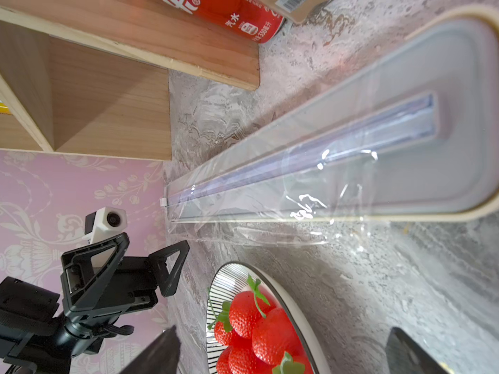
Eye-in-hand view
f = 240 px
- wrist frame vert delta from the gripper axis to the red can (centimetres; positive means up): 13.0
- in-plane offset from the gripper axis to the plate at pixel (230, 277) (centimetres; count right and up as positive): -5.1, -7.9
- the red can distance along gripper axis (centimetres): 17.0
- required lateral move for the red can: left
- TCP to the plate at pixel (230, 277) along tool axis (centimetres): 12.1
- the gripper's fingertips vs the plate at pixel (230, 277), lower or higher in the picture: lower
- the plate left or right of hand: left
